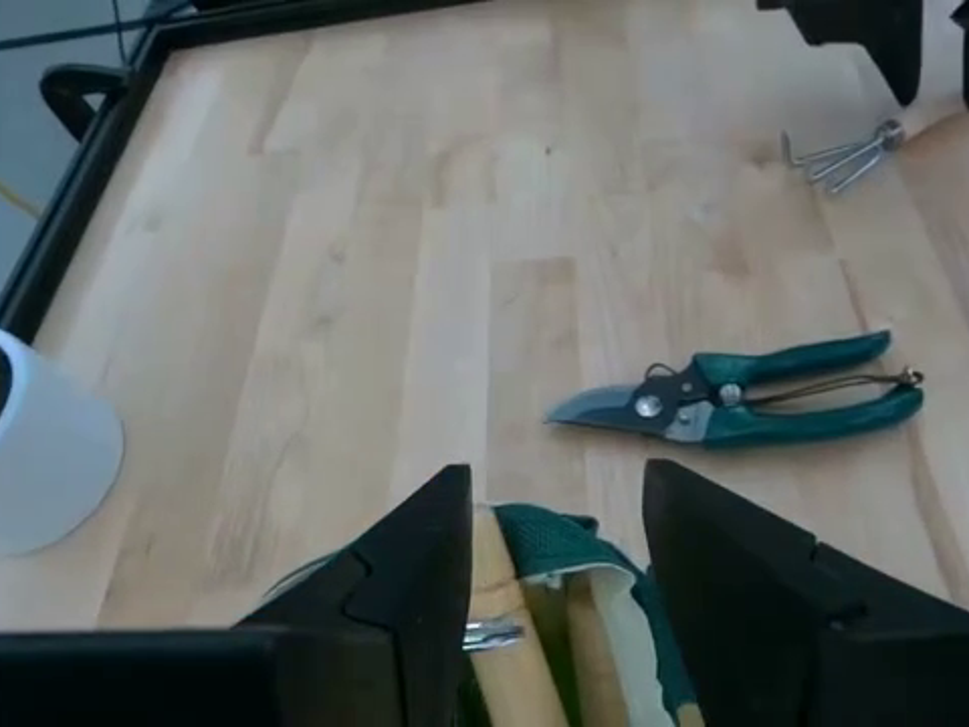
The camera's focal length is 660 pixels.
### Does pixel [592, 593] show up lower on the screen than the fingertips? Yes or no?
Yes.

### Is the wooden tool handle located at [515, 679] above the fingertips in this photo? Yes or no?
No.

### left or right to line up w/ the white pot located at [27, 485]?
The white pot? left.

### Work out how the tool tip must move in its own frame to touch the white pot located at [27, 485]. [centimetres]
In the end effector's frame, the offset from the fingertips to the white pot located at [27, 485] is 22.9cm to the left, 9.9cm down and 17.0cm forward.

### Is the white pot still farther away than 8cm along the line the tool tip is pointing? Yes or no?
Yes

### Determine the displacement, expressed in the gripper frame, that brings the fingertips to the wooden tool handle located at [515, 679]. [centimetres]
The fingertips need to go 0.5cm to the left, 5.8cm down and 1.5cm forward.

